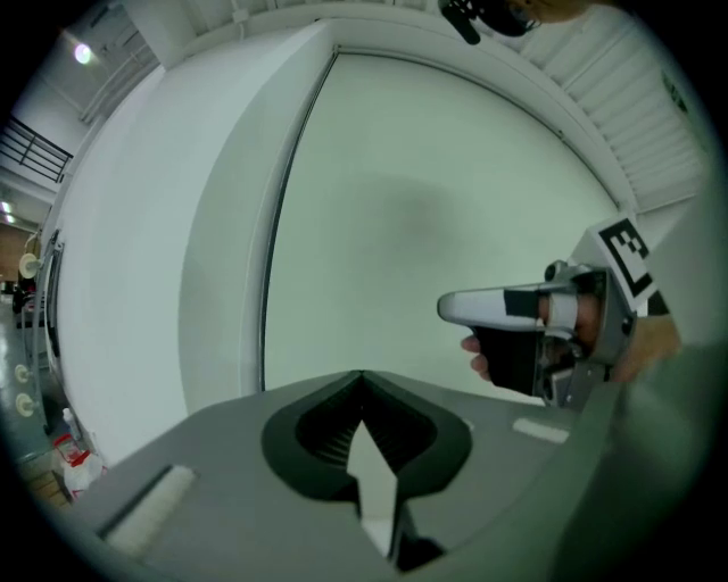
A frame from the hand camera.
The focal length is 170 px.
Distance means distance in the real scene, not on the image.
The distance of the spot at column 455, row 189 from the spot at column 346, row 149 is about 32.1 cm.
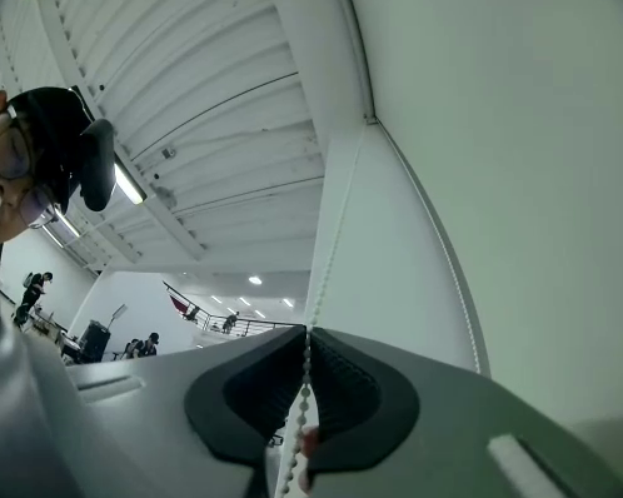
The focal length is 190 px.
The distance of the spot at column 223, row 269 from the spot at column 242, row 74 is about 183.8 cm.
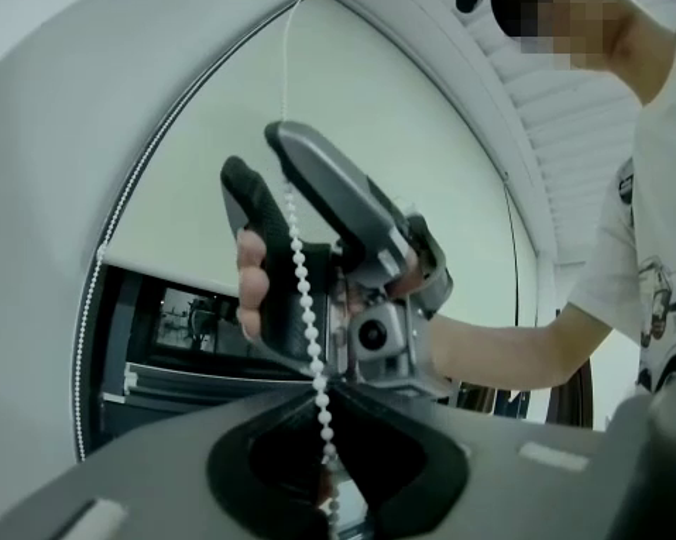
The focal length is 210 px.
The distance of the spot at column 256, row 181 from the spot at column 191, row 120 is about 24.0 cm.
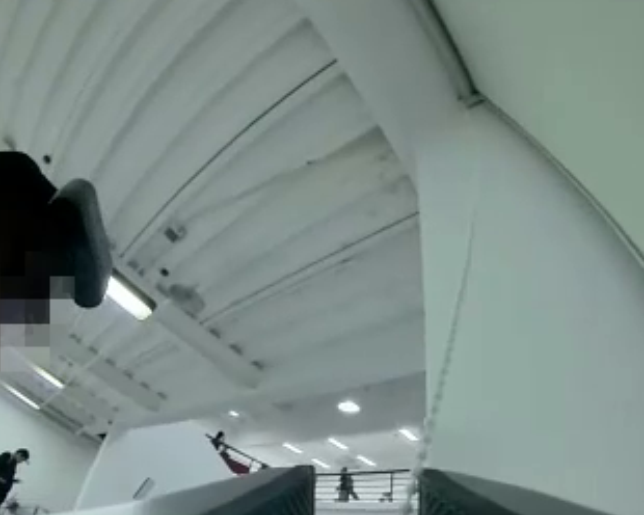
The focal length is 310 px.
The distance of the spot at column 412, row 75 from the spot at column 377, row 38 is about 14.4 cm.
